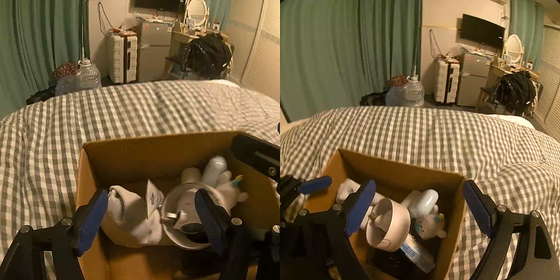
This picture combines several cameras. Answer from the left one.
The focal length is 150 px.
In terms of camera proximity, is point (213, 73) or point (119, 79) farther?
point (119, 79)

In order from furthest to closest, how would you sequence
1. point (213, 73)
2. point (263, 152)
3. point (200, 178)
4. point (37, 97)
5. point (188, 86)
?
point (37, 97), point (213, 73), point (188, 86), point (200, 178), point (263, 152)

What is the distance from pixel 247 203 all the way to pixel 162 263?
147 mm

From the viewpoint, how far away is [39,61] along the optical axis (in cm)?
147.0

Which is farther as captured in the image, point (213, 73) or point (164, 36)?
point (164, 36)

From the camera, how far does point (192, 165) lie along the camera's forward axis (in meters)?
0.219

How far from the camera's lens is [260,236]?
0.053 metres

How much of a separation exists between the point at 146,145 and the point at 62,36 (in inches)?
82.91

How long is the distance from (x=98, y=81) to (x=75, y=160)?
1365 mm

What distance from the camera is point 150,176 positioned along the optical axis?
0.738 feet

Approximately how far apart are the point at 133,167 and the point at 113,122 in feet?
0.429

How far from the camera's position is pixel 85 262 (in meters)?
0.091

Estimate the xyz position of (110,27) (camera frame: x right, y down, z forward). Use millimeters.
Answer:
(-391, -1406, 1532)

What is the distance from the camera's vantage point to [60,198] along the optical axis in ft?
0.642

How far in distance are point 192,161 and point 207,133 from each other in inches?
2.29

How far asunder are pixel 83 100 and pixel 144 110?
0.147 metres

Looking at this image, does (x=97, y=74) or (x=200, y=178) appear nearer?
(x=200, y=178)

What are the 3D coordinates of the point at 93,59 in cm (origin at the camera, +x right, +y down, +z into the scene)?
(-62.2, -106.0, 177.3)

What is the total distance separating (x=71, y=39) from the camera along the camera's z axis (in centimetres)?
151.9

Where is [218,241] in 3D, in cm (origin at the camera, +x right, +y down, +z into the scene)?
(4.2, 5.5, 6.2)

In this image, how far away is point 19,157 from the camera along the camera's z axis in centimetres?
20.8

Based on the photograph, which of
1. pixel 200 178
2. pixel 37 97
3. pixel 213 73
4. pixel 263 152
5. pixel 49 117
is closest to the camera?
pixel 263 152

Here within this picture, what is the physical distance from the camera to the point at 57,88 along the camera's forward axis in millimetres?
1437
